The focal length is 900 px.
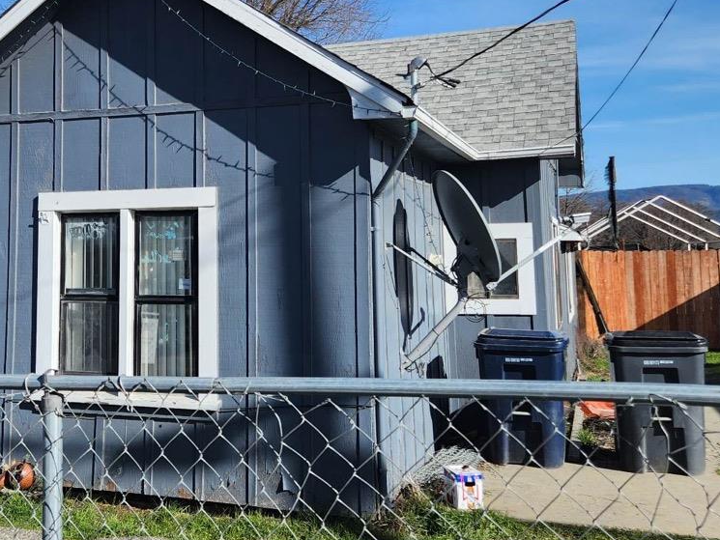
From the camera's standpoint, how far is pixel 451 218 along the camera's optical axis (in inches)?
312

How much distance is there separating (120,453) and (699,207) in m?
41.2

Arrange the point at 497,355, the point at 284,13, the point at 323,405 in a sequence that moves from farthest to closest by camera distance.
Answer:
the point at 284,13, the point at 497,355, the point at 323,405

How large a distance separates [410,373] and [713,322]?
45.7ft

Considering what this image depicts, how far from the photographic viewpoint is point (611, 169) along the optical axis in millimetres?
28903

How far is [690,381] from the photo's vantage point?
8578 millimetres

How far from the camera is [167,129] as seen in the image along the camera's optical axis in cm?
717

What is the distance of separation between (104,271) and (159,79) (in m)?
1.68

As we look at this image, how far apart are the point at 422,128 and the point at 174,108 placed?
203 cm

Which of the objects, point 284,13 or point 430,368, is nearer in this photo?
point 430,368

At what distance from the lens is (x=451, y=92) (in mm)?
11207

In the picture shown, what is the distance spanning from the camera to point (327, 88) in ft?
22.6

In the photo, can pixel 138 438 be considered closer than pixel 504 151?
Yes

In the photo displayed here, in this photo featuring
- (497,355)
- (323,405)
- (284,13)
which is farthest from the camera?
(284,13)

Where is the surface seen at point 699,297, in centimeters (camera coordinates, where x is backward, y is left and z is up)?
(-2004, -695, -48)

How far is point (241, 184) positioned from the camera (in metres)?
7.05

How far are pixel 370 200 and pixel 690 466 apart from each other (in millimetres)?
3810

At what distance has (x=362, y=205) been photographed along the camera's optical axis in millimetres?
6842

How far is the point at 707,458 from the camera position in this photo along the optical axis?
886cm

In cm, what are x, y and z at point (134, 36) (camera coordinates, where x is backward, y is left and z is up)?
(-727, 190, 198)

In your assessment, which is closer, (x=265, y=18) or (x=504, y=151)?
(x=265, y=18)

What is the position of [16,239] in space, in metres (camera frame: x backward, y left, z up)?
(-7.48, 2.97, 0.26)

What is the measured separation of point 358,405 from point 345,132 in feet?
6.72
